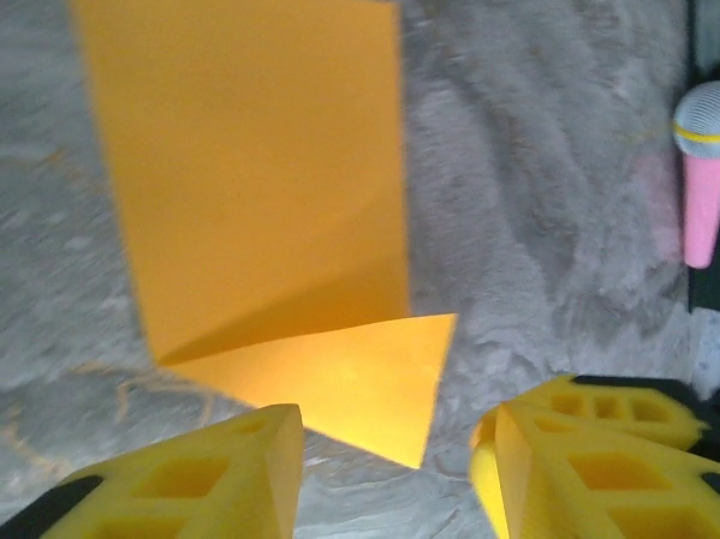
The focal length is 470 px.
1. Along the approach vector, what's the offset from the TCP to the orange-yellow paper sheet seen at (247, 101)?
Around 0.073 m.
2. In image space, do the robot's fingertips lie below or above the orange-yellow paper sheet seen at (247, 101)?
Below.
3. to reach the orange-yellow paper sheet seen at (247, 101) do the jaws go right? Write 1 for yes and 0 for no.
0
